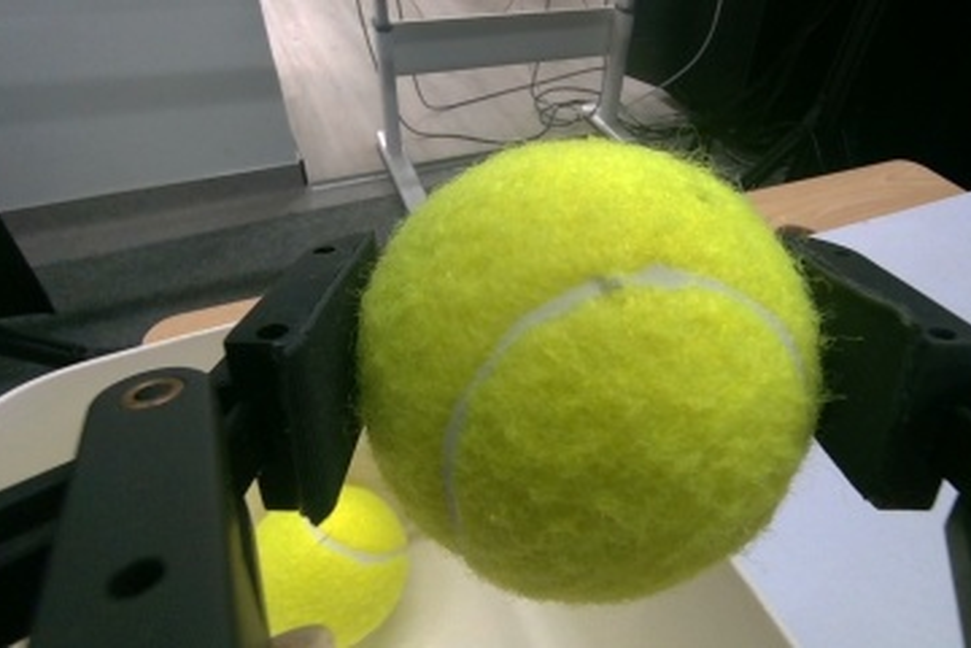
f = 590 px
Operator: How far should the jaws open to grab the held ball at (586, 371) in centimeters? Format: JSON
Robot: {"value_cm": 6}
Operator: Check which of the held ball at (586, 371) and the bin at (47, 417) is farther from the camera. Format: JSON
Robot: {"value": "bin"}
